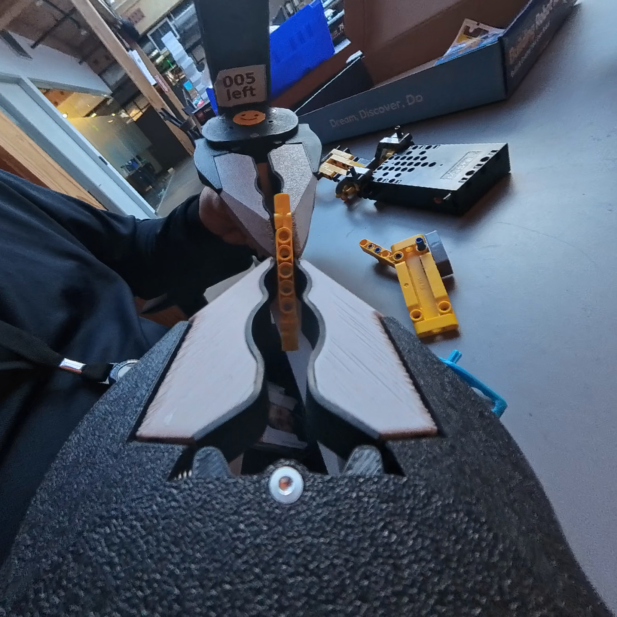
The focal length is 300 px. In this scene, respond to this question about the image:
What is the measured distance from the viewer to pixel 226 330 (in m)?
0.091

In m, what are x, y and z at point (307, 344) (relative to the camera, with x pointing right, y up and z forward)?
(-0.001, -0.027, 0.234)

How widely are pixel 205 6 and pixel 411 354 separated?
0.228 m

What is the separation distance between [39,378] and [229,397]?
9.47 inches

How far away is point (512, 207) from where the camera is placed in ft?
0.723

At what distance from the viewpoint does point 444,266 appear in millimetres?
200

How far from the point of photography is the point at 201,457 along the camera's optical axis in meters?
0.059

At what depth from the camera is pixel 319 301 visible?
0.105m

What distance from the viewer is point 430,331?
18.3 centimetres

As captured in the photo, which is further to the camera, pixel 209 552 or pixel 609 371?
pixel 609 371

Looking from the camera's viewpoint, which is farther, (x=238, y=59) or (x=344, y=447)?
(x=238, y=59)

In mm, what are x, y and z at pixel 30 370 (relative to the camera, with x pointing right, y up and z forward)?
(-213, -47, 219)

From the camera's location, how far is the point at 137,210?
14.122 feet

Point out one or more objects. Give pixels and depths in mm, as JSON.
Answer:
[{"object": "long yellow holed plastic beam", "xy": [285, 283], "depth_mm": 131}, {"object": "yellow flat plastic panel", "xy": [423, 290], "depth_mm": 200}]

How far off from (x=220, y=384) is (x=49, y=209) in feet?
1.245

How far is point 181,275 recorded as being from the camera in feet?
1.339

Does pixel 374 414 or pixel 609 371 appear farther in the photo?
pixel 609 371

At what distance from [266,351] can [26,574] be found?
0.668 ft
